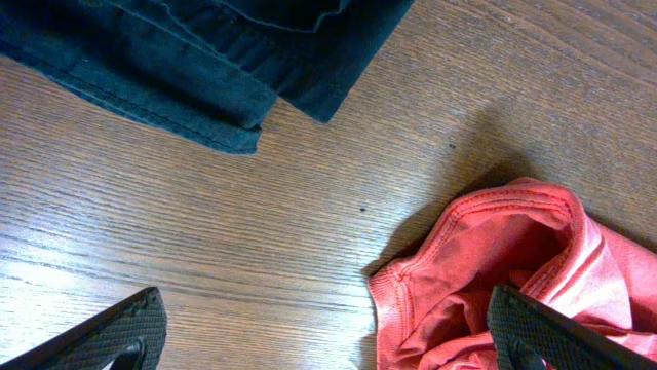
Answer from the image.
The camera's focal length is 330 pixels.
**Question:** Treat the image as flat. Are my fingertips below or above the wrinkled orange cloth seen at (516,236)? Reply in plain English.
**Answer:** In the image, the fingertips are below the wrinkled orange cloth seen at (516,236).

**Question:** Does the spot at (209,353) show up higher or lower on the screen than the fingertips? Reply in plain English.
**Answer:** In the shot, the spot at (209,353) appears lower than the fingertips.

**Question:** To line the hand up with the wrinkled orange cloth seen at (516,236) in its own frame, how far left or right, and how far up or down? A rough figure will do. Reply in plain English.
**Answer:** Go 4 inches to the right and 1 inch down.

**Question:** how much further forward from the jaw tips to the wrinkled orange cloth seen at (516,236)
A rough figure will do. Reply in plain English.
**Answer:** 3 inches ahead.

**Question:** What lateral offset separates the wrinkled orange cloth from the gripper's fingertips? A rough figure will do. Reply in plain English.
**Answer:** Close to 4 inches to the right.

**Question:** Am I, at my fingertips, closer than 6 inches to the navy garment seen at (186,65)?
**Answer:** yes

